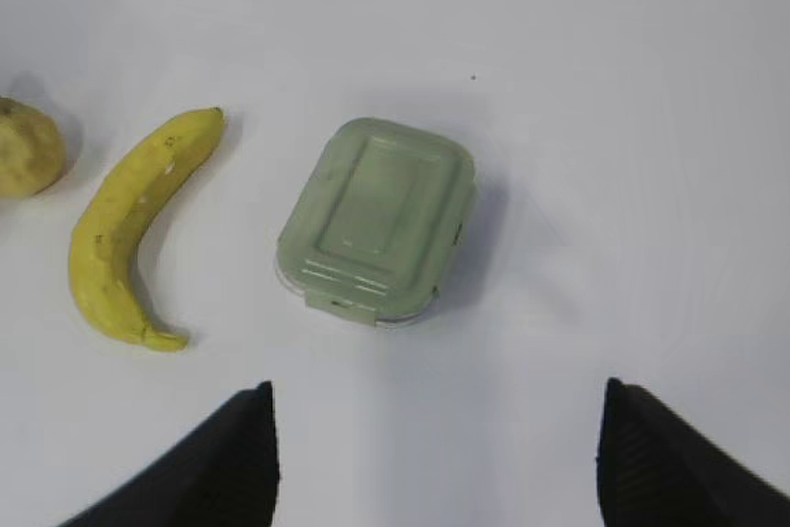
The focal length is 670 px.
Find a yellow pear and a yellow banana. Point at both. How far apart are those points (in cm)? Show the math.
Yellow pear: at (32, 143), depth ~ 44.9 cm
Yellow banana: at (132, 194), depth ~ 45.0 cm
Gap in the image plane ~ 7.3 cm
Depth gap = 45.0 - 44.9 = 0.1 cm
Total distance = sqrt(gap in the image plane**2 + depth gap**2) = sqrt(7.3**2 + 0.1**2) = 7.3 cm
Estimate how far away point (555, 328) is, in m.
0.459
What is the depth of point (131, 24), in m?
0.569
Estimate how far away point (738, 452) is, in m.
0.428
